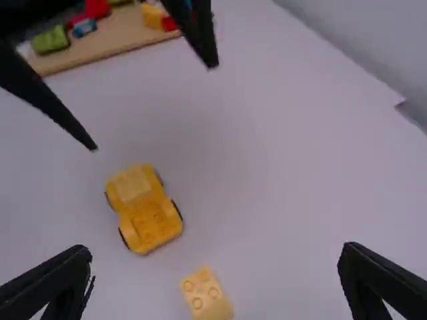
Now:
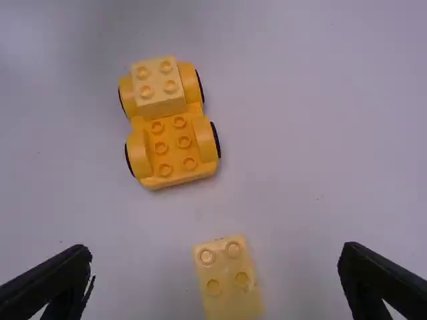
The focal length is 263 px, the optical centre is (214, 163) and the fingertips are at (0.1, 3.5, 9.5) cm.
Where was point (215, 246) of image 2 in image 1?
[192, 277]
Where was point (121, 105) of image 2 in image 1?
[109, 203]
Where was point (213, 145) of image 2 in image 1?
[176, 214]
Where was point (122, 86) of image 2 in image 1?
[108, 191]
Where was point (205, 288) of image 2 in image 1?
[191, 305]
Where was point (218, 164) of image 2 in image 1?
[183, 226]
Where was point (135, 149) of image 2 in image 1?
[126, 229]
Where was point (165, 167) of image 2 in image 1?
[149, 235]
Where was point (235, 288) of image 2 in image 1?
[210, 299]
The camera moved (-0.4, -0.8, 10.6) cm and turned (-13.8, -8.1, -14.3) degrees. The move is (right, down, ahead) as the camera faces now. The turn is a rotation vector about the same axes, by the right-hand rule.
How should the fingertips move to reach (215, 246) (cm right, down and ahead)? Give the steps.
In image 1: (192, 277)
Lens distortion: small
Corrected for the turn = (192, 277) rotated by (13.8, 8.1, 14.3) degrees = (211, 204)
Parallax in y = 204 - 246 = -42 px
Pixels from centre = 204 - 163 = 41 px
Depth = (focal length × move down - pixels from centre × move ahead) / parallax = (263 × (-0.8) - 41 × 10.6) / (-42) = (-210.4 - 434.6) / (-42) = -645 / (-42) = 15.4 cm
Right of the camera = (x - centre x) × depth / focal length = (215 - 214) × 15.4 / 263 = 0.1 cm
Down from the camera = (y - centre y) × depth / focal length = (246 - 163) × 15.4 / 263 = 4.9 cm
Offset = (right, down, depth) - fingertips = (0.1, 4.9, 15.4) - (0.1, 3.5, 9.5) = (0.0, 1.4, 5.9) cm
Is that point where the fingertips would close? no
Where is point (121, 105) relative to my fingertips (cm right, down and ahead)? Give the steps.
In image 1: (109, 203)
Lens distortion: small
Corrected for the turn = (109, 203) rotated by (13.8, 8.1, 14.3) degrees = (151, 118)
Parallax in x = 151 - 121 = 30 px
Pixels from centre = 151 - 214 = -63 px
Depth = (focal length × move right - pixels from centre × move ahead) / parallax = (263 × (-0.4) - (-63) × 10.6) / 30 = (-105.2 - (-667.8)) / 30 = 562.6 / 30 = 18.8 cm
Right of the camera = (x - centre x) × depth / focal length = (121 - 214) × 18.8 / 263 = -6.6 cm
Down from the camera = (y - centre y) × depth / focal length = (105 - 163) × 18.8 / 263 = -4.1 cm
Offset = (right, down, depth) - fingertips = (-6.6, -4.1, 18.8) - (0.1, 3.5, 9.5) = (-6.7, -7.6, 9.3) cm
Is that point where the fingertips would close? no
